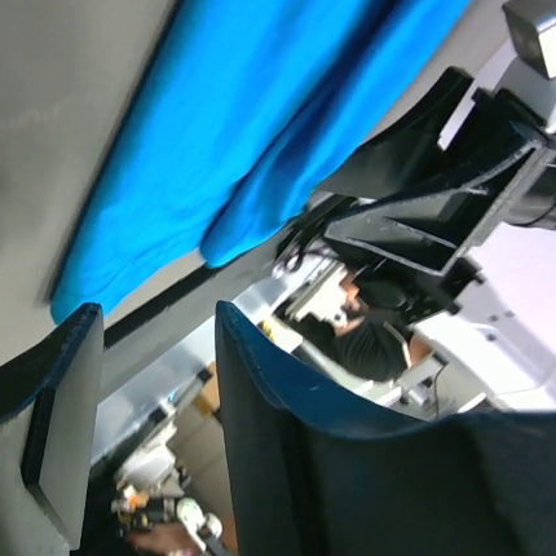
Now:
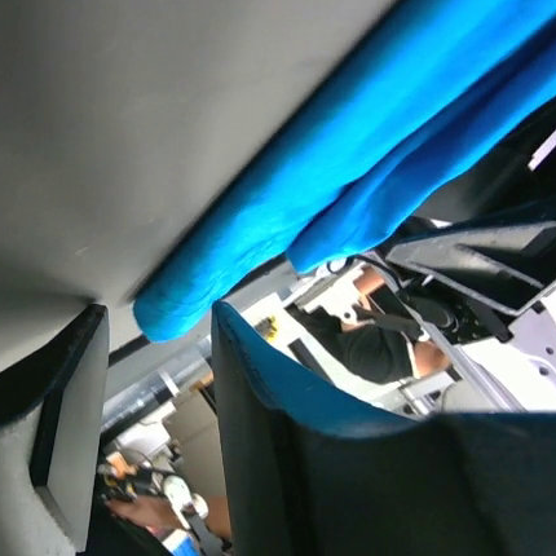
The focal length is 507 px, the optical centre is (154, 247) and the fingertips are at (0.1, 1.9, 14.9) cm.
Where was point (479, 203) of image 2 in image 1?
[401, 180]
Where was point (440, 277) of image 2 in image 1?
[372, 248]
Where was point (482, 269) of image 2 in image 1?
[408, 238]
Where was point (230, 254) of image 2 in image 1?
[119, 251]
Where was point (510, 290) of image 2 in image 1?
[432, 254]
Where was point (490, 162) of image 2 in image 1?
[402, 144]
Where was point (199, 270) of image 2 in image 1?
[87, 265]
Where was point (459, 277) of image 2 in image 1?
[389, 247]
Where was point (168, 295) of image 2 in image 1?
[68, 291]
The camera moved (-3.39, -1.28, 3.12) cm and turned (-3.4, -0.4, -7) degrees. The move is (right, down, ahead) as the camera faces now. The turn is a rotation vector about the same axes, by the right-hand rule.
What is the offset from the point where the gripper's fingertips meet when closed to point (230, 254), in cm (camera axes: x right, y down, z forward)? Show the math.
Same point in image 1: (119, 251)
Lens distortion: small
Corrected for the turn = (119, 251) rotated by (3.4, 0.4, 7) degrees = (124, 217)
Disparity in x = 124 − 230 = -106 px
Pixels from centre = 124 − 154 = -30 px
Depth = (focal length × move right − pixels from centre × move ahead) ÷ disparity = (507 × (-3.39) − (-30) × 3.12) ÷ (-106) = (-1718.73 − (-93.6)) ÷ (-106) = -1625.13 ÷ (-106) = 15.3 cm
Right of the camera = (x − centre x) × depth ÷ focal length = (230 − 154) × 15.3 ÷ 507 = 2.3 cm
Down from the camera = (y − centre y) × depth ÷ focal length = (254 − 247) × 15.3 ÷ 507 = 0.2 cm
Offset = (right, down, depth) − fingertips = (2.3, 0.2, 15.3) − (0.1, 1.9, 14.9) = (2.2, -1.7, 0.4) cm
Between the fingers? no
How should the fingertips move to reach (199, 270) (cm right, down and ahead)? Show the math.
Same point in image 1: (87, 265)
Lens distortion: small
Corrected for the turn = (87, 265) rotated by (3.4, 0.4, 7) degrees = (91, 227)
Disparity in x = 91 − 199 = -108 px
Pixels from centre = 91 − 154 = -63 px
Depth = (focal length × move right − pixels from centre × move ahead) ÷ disparity = (507 × (-3.39) − (-63) × 3.12) ÷ (-108) = (-1718.73 − (-196.56)) ÷ (-108) = -1522.17 ÷ (-108) = 14.1 cm
Right of the camera = (x − centre x) × depth ÷ focal length = (199 − 154) × 14.1 ÷ 507 = 1.3 cm
Down from the camera = (y − centre y) × depth ÷ focal length = (270 − 247) × 14.1 ÷ 507 = 0.6 cm
Offset = (right, down, depth) − fingertips = (1.3, 0.6, 14.1) − (0.1, 1.9, 14.9) = (1.2, -1.3, -0.8) cm
Between the fingers? maybe
